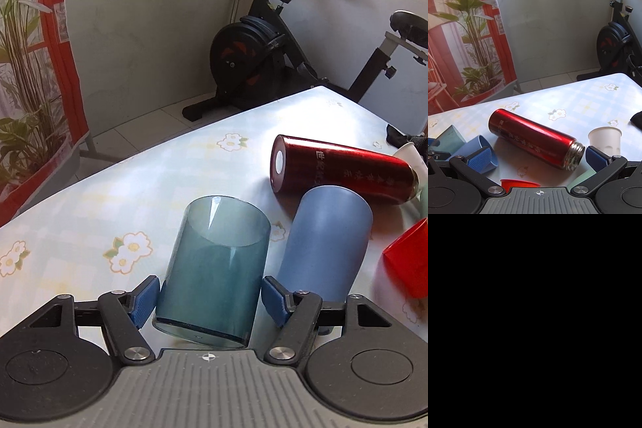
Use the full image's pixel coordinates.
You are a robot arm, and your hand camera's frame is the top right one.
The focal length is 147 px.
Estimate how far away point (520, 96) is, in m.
0.45
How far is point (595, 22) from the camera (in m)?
1.13
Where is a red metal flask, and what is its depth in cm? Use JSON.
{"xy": [533, 135], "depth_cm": 25.4}
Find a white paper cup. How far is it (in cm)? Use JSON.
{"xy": [605, 138], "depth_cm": 22.4}
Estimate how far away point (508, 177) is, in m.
0.26
